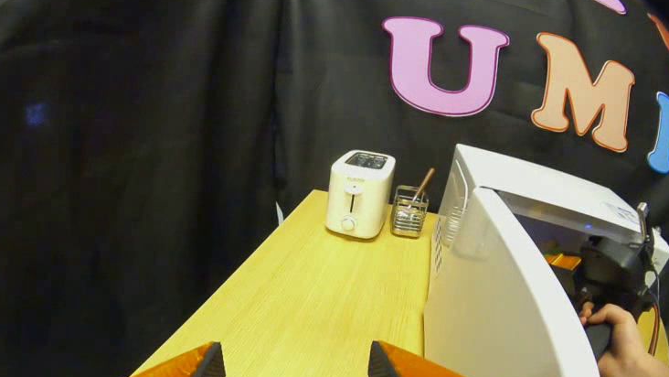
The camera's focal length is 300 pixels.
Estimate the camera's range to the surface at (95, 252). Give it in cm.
35.5

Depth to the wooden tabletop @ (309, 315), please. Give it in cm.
40.3

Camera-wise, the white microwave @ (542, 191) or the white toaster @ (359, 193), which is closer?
white microwave

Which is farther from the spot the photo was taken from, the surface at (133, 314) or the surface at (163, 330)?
surface at (163, 330)

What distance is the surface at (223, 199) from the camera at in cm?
73.1

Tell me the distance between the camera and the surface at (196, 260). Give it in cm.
60.5

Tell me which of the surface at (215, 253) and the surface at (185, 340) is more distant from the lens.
surface at (215, 253)

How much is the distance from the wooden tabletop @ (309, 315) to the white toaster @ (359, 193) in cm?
30.1

